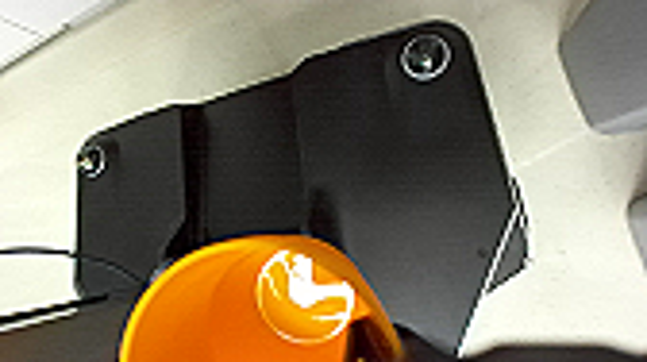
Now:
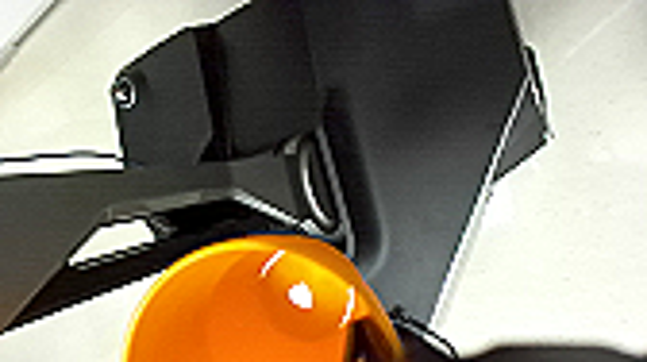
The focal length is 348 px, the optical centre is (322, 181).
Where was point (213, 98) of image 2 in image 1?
[190, 179]
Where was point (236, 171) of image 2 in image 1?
hidden
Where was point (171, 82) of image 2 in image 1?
[147, 157]
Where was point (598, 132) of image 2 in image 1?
[563, 251]
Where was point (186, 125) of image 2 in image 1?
[156, 204]
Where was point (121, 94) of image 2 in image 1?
[88, 162]
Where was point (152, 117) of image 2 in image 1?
[118, 190]
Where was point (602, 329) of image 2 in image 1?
out of view
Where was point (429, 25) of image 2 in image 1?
[419, 145]
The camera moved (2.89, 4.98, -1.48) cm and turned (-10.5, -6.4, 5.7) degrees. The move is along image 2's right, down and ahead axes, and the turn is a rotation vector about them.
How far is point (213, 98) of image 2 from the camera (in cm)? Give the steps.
Match in image 1: (190, 179)
Lens distortion: small
Corrected for the turn = (190, 179) rotated by (10.5, 6.4, -5.7) degrees = (229, 127)
Parallax in y = 127 − 98 = 29 px
Pixels from centre = 127 − 181 = -54 px
Depth = (focal length × move down − pixels from centre × move ahead) ÷ parallax = (348 × 4.98 − (-54) × (-1.48)) ÷ 29 = (1733.04 − 79.92) ÷ 29 = 1653.12 ÷ 29 = 57.0 cm
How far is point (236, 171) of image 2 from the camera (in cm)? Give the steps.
Match in image 1: hidden, so can't triangulate
Estimated depth ≈ 32.2 cm
